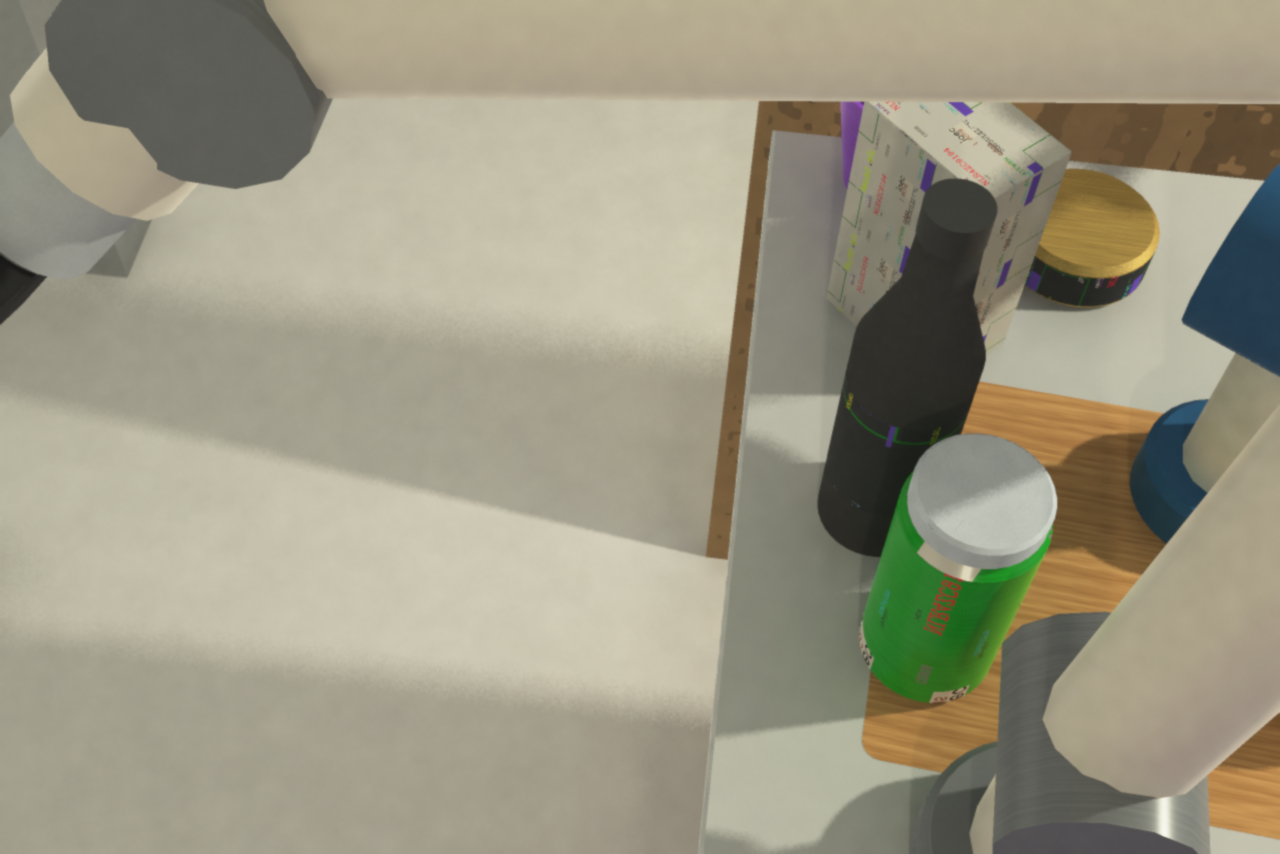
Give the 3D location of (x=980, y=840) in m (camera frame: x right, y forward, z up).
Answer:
(0.145, 0.641, -0.176)

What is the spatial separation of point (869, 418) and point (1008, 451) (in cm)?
7.2

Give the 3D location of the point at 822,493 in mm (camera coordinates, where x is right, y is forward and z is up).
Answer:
(94, 777, -34)

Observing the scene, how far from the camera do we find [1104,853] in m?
0.54

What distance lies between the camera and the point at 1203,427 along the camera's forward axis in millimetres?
747

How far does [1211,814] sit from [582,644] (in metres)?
1.08

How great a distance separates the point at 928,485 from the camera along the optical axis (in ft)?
2.07

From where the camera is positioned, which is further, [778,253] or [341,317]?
[341,317]

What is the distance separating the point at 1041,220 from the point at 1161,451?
0.14 metres

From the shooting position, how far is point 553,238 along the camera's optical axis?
208.0cm

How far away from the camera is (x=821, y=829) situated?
0.69 m

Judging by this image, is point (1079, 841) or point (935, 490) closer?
point (1079, 841)

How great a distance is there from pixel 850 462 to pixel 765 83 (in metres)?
0.39

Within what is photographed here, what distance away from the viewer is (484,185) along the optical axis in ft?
7.00

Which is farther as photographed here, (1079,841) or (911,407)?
(911,407)

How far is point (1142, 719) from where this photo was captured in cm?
49.2

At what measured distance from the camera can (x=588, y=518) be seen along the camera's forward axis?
1823 mm

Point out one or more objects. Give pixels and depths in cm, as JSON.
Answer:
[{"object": "jar", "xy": [956, 565], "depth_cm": 62.8}]
